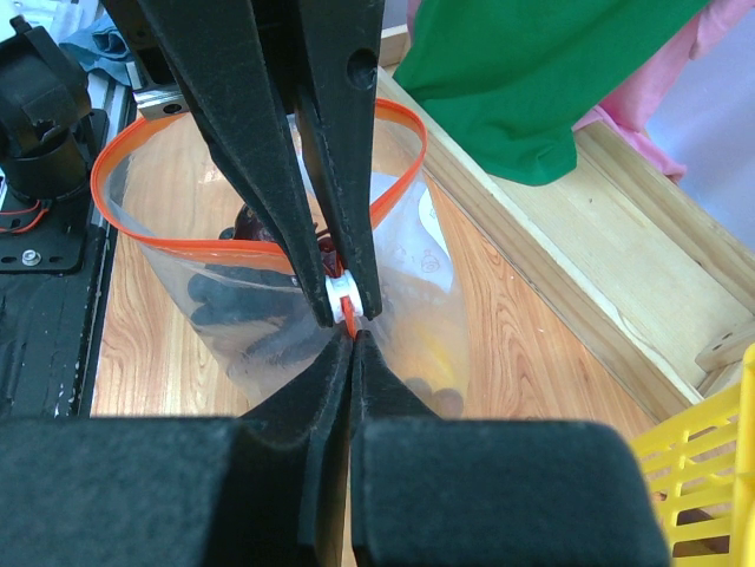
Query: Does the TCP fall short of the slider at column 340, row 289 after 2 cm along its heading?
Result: No.
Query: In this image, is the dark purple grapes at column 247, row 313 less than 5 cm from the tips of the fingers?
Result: No.
